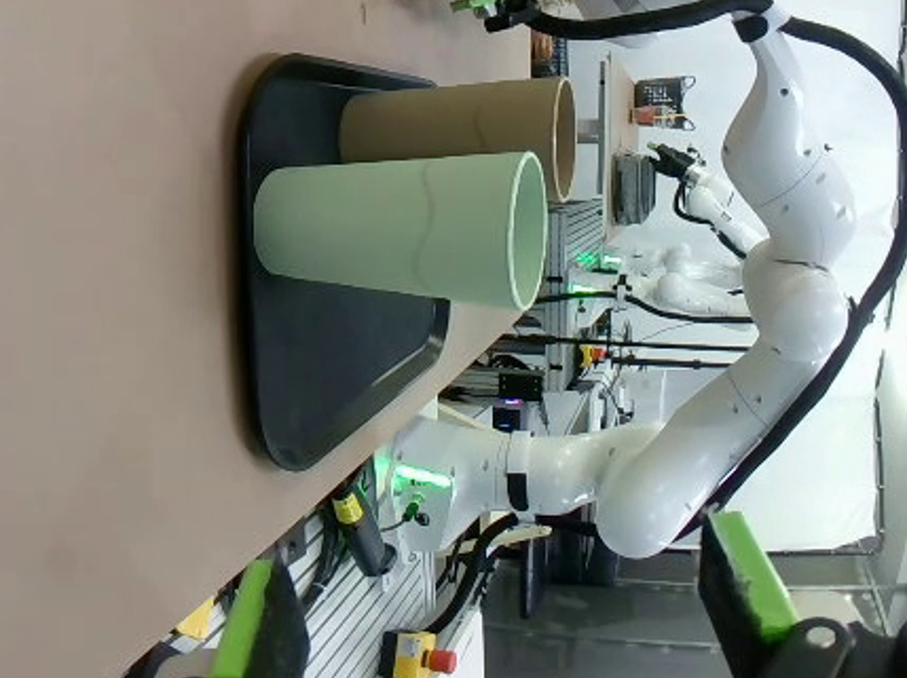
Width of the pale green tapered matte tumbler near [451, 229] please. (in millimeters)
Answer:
Maybe 68 mm.
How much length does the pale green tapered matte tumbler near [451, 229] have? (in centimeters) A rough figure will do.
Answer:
around 16 cm
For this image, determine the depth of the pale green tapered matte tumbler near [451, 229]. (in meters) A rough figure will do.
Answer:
It's 0.37 m away.
